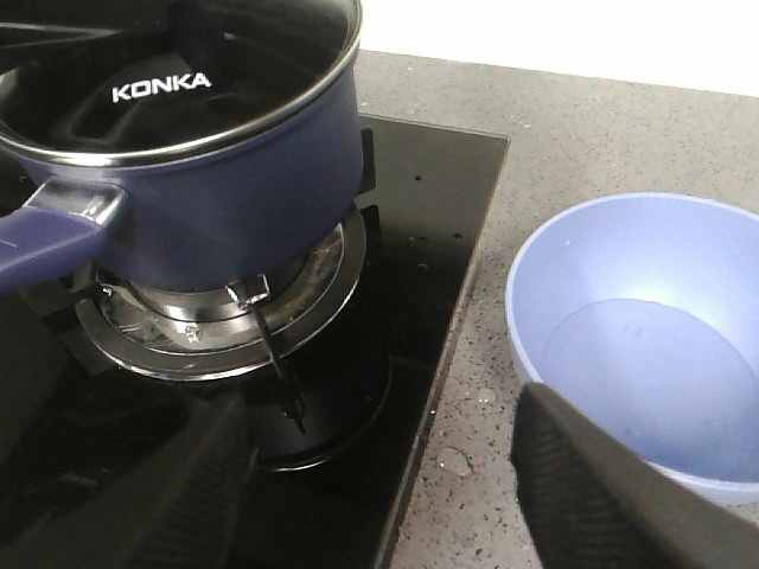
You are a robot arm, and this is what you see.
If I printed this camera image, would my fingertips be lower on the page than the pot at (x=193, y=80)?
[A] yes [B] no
[A] yes
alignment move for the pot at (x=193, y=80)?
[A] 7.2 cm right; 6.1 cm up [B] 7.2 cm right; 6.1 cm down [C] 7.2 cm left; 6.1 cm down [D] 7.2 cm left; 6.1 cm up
[D] 7.2 cm left; 6.1 cm up
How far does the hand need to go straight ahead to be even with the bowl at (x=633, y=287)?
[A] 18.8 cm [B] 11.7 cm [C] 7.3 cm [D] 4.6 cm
[A] 18.8 cm
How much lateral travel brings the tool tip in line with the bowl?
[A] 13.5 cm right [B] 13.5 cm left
[A] 13.5 cm right
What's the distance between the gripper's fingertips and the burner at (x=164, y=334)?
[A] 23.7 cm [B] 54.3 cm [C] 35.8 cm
[A] 23.7 cm
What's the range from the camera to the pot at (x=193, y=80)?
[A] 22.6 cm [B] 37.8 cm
[A] 22.6 cm
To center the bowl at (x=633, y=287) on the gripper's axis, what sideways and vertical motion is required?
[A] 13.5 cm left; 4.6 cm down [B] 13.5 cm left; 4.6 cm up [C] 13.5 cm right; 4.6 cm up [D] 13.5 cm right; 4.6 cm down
[D] 13.5 cm right; 4.6 cm down
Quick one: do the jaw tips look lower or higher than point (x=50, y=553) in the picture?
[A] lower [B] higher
[B] higher
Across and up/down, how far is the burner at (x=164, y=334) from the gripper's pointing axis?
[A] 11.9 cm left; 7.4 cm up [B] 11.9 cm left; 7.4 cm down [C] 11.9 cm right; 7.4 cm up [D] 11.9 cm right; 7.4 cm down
[B] 11.9 cm left; 7.4 cm down
